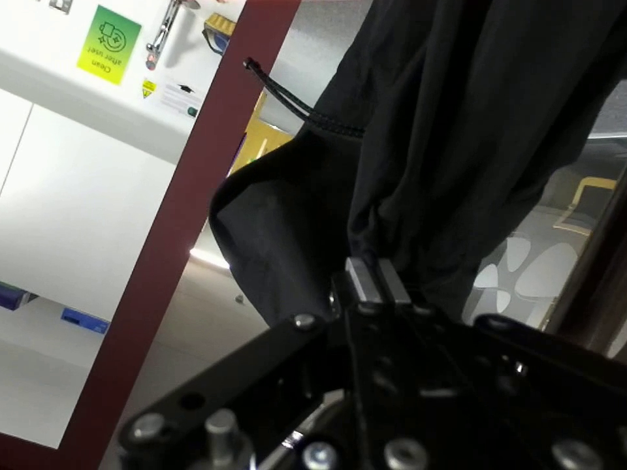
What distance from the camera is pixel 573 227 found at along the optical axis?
12.228 ft

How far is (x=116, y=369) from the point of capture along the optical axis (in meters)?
1.643

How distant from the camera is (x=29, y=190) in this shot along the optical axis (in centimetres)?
171.4

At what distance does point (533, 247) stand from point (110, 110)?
11.638 ft

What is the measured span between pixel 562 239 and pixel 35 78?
3.819 meters

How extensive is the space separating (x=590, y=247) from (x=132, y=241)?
176.0 centimetres

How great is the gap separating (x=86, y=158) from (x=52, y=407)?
1067 millimetres

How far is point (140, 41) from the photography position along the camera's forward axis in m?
1.942

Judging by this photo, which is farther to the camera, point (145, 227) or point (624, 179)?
point (145, 227)

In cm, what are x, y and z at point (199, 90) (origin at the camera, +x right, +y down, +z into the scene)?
(-52.4, -66.3, 201.7)

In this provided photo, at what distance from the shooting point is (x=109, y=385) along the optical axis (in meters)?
1.651

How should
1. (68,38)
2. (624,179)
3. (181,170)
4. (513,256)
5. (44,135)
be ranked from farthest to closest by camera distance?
(513,256)
(68,38)
(44,135)
(181,170)
(624,179)

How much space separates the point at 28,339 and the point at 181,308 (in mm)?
1120

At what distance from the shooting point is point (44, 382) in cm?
194.4

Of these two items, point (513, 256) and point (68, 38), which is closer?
point (68, 38)

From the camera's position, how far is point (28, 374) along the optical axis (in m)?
1.950

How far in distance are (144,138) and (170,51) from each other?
40.7 cm

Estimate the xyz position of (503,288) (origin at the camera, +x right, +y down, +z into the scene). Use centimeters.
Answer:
(168.5, 47.6, 412.6)

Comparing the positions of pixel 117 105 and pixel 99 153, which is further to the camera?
pixel 117 105

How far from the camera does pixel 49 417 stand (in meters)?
1.780

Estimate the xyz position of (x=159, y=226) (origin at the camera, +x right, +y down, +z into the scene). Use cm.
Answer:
(-55.4, -2.9, 156.7)

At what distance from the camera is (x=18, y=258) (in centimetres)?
175.2

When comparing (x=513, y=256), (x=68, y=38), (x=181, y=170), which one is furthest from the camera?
(x=513, y=256)
